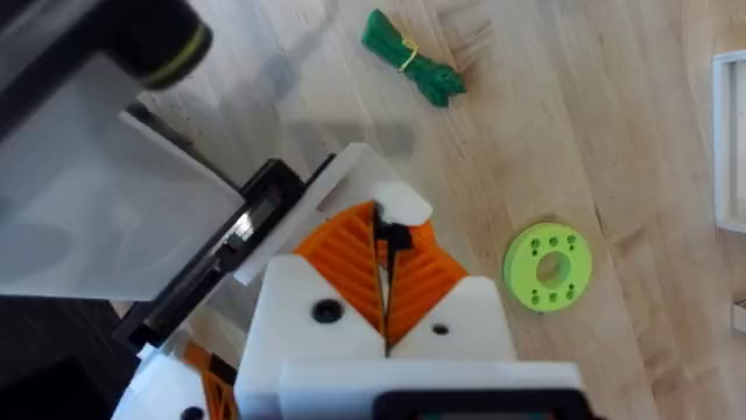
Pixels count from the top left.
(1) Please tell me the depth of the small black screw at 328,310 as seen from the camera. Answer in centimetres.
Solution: approximately 13.9 centimetres
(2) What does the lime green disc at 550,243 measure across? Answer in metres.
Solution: approximately 0.087 metres
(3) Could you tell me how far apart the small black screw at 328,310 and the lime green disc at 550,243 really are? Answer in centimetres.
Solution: approximately 33.8 centimetres
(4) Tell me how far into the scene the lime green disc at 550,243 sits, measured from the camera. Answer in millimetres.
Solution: approximately 420 millimetres
